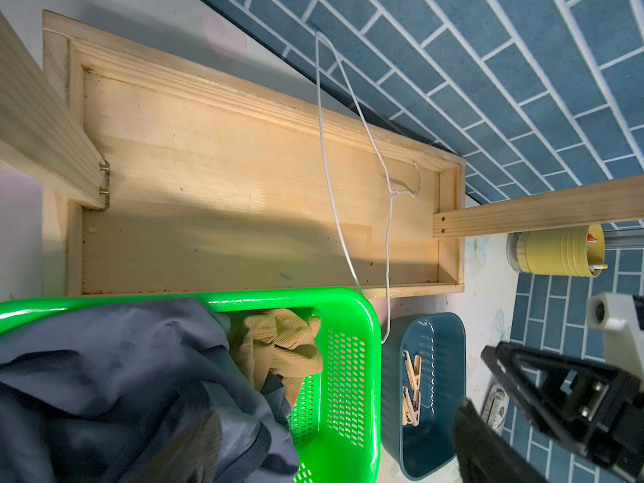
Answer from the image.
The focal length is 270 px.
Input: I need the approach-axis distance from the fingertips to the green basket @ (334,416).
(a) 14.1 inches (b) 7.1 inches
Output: b
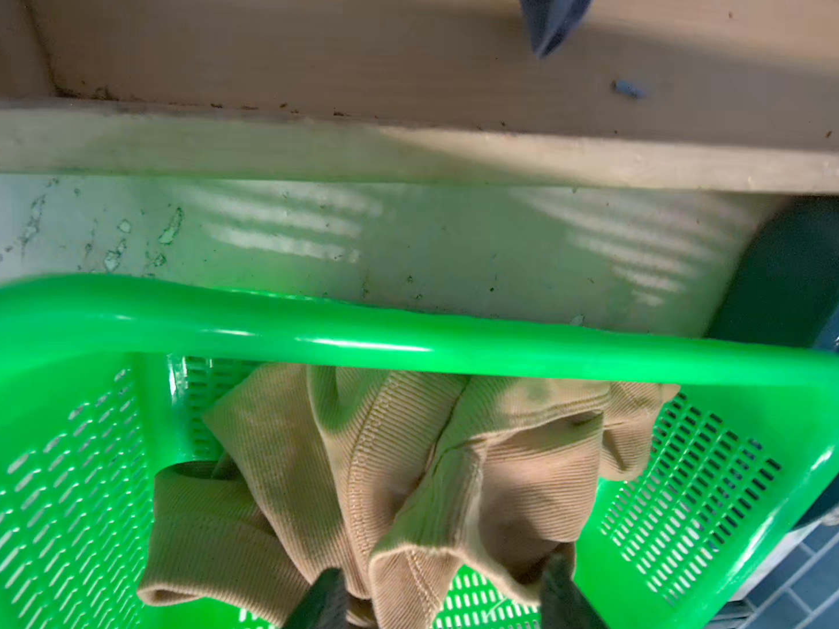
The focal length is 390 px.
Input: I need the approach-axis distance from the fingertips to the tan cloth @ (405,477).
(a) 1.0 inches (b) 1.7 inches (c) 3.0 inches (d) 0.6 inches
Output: b
